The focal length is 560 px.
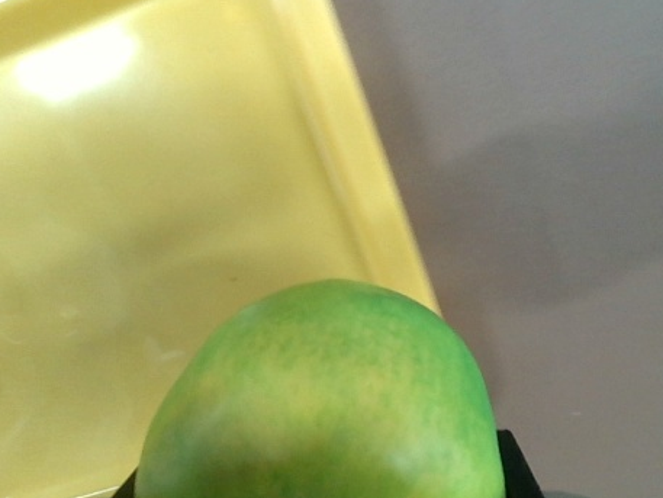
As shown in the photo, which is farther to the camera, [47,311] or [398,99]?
[47,311]

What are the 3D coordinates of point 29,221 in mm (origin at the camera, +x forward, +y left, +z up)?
(256, 132, 12)

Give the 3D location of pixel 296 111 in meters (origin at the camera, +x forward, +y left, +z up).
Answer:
(0.223, 0.013, 0.054)

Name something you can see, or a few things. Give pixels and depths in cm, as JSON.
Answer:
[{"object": "green apple", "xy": [324, 453], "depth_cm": 10.6}]

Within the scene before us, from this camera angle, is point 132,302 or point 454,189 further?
point 132,302

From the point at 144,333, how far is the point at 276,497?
0.622 feet

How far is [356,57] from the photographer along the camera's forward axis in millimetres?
218

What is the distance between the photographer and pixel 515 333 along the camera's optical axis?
10.58 inches

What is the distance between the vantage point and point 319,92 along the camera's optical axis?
0.634ft

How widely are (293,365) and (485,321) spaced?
174 mm

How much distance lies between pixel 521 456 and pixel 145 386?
8.49 inches

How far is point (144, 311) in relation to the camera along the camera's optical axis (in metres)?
0.27

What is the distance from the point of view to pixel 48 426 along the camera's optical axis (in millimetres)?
309

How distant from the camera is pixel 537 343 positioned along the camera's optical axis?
0.888 feet

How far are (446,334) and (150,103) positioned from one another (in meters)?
0.16

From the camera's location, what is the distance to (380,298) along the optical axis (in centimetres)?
13.5

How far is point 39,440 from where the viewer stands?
31.4 cm

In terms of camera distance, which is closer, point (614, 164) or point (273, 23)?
point (273, 23)
